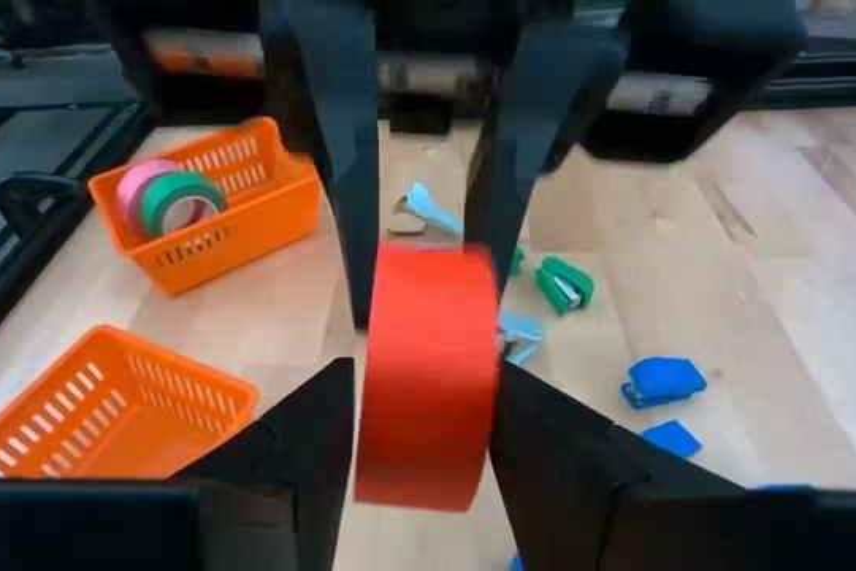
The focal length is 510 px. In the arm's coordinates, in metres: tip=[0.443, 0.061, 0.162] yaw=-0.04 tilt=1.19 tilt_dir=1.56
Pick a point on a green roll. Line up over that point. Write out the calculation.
Green roll: at (175, 189)
Spot straight below the gripper: (416, 379)
Gap right in the picture ≈ -0.158 m
Gap up in the picture ≈ 0.251 m
Picture right, in the arm's axes = (cos(yaw), sin(yaw)) = (cos(-0.04), sin(-0.04)) = (0.999, -0.040)
Picture up, in the arm's axes = (-sin(yaw), cos(yaw)) = (0.040, 0.999)
Move = gap right × picture right + gap up × picture up = -0.158 × (0.999, -0.040) + 0.251 × (0.040, 0.999) = (-0.148, 0.257) m
Target = tip + move = (0.443, 0.061) + (-0.148, 0.257) = (0.295, 0.318) m
Length of the move = √((-0.148)² + 0.257²) = 0.297 m
Lined up before moving (within 0.02 m)? 0.297 ≥ 0.02, so no
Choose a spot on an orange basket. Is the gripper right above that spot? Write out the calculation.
Orange basket: at (273, 202)
Spot straight below the gripper: (416, 379)
Gap right in the picture ≈ -0.088 m
Gap up in the picture ≈ 0.241 m
Picture right, in the arm's axes = (cos(yaw), sin(yaw)) = (cos(-0.04), sin(-0.04)) = (0.999, -0.040)
Picture up, in the arm's axes = (-sin(yaw), cos(yaw)) = (0.040, 0.999)
Move = gap right × picture right + gap up × picture up = -0.088 × (0.999, -0.040) + 0.241 × (0.040, 0.999) = (-0.078, 0.244) m
Target = tip + move = (0.443, 0.061) + (-0.078, 0.244) = (0.365, 0.305) m
Length of the move = √((-0.078)² + 0.244²) = 0.256 m
Lined up (within 0.02 m)? 0.256 ≥ 0.02, so no
